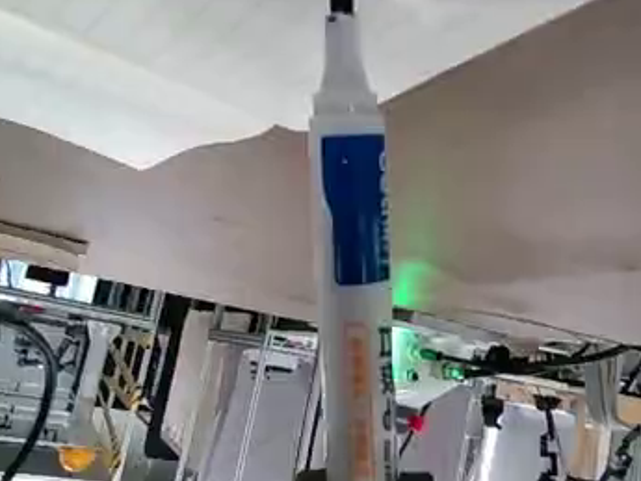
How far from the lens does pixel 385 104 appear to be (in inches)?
9.27

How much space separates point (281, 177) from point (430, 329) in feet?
1.729

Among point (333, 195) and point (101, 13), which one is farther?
point (101, 13)

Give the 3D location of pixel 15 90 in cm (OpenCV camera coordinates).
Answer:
(-11.0, -5.5, 27.7)

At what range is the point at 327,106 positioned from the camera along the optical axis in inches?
5.01

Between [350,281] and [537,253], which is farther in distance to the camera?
[537,253]

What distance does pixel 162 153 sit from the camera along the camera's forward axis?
0.324 metres

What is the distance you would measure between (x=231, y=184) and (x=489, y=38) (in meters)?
0.258

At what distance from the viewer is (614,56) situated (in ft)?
0.551

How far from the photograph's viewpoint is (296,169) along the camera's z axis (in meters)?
0.338

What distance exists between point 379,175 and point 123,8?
89mm

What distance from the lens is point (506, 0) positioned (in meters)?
0.137

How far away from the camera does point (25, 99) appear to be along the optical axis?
28.6 centimetres

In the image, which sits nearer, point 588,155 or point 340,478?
point 340,478

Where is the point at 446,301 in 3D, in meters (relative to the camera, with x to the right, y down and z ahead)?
(0.121, 0.058, 0.676)

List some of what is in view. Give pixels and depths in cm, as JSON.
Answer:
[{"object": "marker", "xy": [346, 303], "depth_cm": 13.1}]

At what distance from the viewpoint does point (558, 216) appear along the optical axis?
0.313 m

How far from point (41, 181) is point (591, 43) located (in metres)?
0.424
